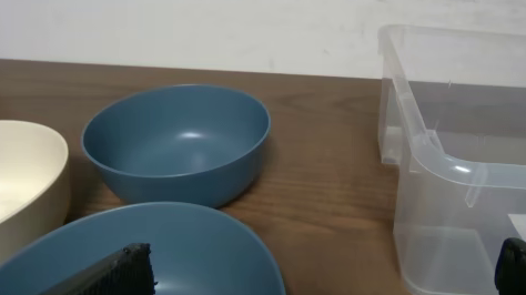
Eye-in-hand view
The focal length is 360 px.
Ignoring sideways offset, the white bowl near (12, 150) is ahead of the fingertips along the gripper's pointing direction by 8.7 inches.
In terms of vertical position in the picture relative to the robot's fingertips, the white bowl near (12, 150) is further up.
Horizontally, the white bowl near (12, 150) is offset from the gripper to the left.
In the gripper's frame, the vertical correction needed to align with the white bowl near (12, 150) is 3.5 inches down.
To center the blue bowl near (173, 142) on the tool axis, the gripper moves 6.3 inches to the left and 4.5 inches down.
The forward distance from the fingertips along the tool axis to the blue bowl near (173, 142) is 11.2 inches.
